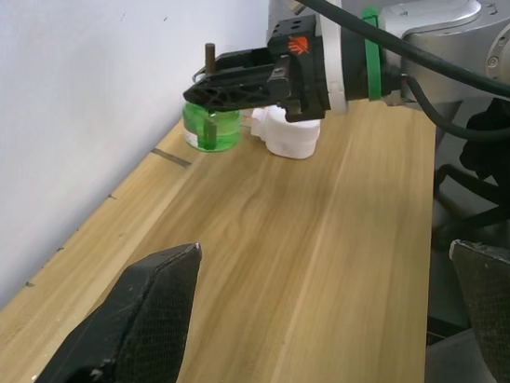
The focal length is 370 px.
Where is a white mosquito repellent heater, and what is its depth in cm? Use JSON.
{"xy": [288, 136], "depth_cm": 39.5}
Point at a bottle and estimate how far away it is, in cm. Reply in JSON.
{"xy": [209, 128], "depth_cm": 26.5}
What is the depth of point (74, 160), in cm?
31.5
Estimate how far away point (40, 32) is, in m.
0.25
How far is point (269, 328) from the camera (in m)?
0.26
